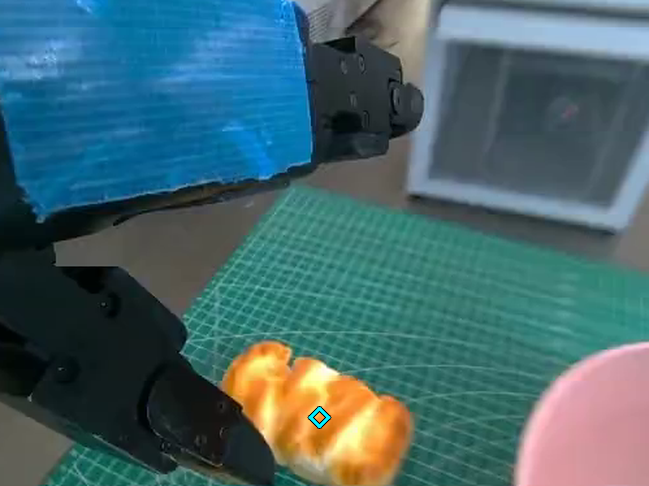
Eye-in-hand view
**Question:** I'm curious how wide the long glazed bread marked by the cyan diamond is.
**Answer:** Approx. 5.8 centimeters

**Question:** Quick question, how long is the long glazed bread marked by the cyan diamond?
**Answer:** Approx. 11.0 centimeters

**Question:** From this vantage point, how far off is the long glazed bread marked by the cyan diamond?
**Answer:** Approx. 27.3 centimeters

